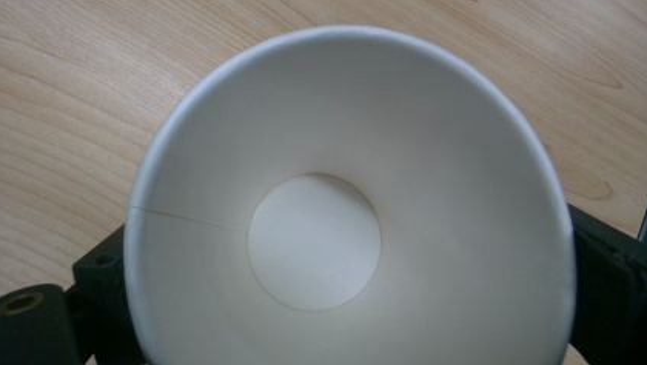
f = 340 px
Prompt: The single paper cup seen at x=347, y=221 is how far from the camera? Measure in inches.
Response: Depth: 4.9 in.

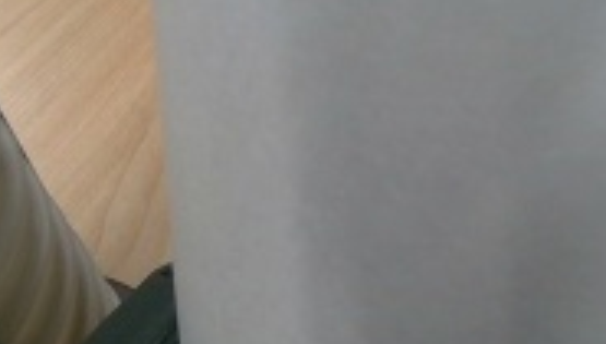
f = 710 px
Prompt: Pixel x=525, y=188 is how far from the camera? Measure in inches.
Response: Depth: 1.9 in.

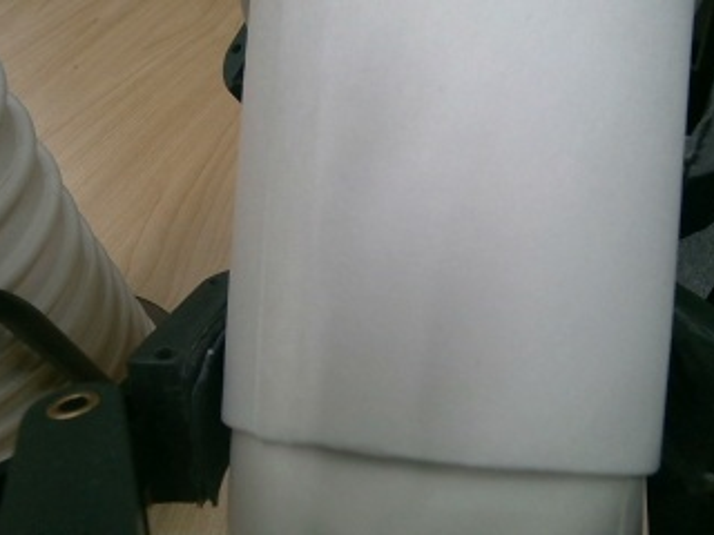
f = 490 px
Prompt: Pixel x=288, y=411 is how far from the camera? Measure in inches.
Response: Depth: 2.5 in.

